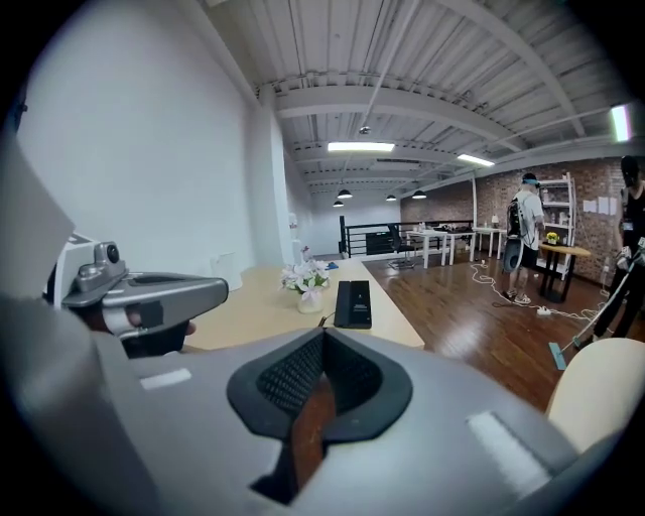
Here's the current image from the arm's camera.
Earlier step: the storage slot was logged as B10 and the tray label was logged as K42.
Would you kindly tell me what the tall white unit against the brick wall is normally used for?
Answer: It is a shelving unit, normally used for storing or displaying things.
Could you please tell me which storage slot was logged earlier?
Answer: B10
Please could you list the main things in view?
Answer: Tables, flowers, a black object, two people, shelves, ceiling lights, cables, gripper parts
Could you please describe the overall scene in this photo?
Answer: This is a large indoor room with a white beamed ceiling, a wooden floor and a brick wall at the far right. A light wooden table holding flowers and a black object stands in front of the camera, with grey gripper parts in the foreground. Two people are standing on the right, among tables and shelves.
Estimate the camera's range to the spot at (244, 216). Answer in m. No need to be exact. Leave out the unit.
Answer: 1.3
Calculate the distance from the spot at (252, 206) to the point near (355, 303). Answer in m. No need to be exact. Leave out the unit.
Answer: 1.5
